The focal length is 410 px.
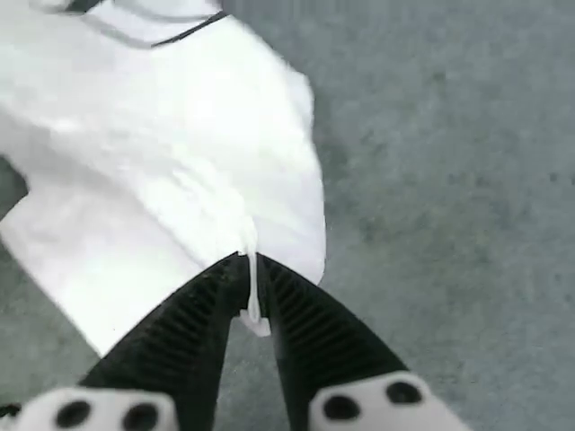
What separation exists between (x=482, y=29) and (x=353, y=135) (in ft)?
0.397

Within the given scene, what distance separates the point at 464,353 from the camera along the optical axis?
332 mm

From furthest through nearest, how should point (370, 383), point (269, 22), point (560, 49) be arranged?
1. point (560, 49)
2. point (269, 22)
3. point (370, 383)

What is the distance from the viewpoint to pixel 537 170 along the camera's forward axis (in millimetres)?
318

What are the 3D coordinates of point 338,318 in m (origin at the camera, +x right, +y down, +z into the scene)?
(0.014, 0.027, 0.102)

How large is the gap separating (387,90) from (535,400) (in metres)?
0.297

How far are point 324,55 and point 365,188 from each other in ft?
0.314

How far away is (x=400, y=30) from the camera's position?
282 mm

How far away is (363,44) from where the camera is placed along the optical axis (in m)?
0.278

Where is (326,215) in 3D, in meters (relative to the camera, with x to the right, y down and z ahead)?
(0.032, 0.004, 0.293)

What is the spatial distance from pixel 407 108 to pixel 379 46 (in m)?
0.047

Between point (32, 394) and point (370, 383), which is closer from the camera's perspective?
point (370, 383)

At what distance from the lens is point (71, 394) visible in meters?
0.074

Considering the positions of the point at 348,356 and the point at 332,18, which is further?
the point at 332,18

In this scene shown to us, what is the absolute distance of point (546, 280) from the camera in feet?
1.101

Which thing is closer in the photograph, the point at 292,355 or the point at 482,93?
the point at 292,355

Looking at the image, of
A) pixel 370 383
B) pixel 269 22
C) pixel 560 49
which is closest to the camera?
pixel 370 383

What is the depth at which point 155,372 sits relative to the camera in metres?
0.084

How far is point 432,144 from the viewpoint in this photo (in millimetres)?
298

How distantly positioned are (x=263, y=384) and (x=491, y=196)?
22.4 cm

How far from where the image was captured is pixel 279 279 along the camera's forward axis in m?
0.122

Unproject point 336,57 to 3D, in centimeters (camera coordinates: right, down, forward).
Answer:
(3.7, -10.3, 27.6)
